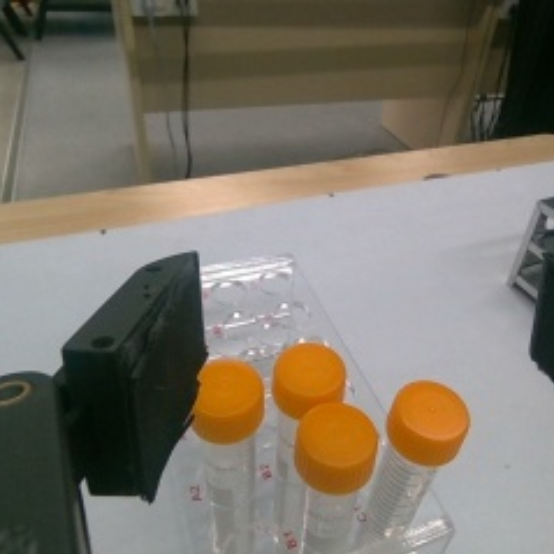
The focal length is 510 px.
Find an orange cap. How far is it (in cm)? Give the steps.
Location: (427, 423)
Edge pixels: (409, 460), (445, 387)
Size in pixels = sqrt((445 - 409)**2 + (460 - 387)**2) = 81 px
True size ~ 2.2 cm
Depth = focal length * true size / size in pixels = 510 * 2.2 / 81 = 13.9 cm
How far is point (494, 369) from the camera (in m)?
0.313
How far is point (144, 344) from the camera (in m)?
0.074
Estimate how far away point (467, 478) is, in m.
0.253
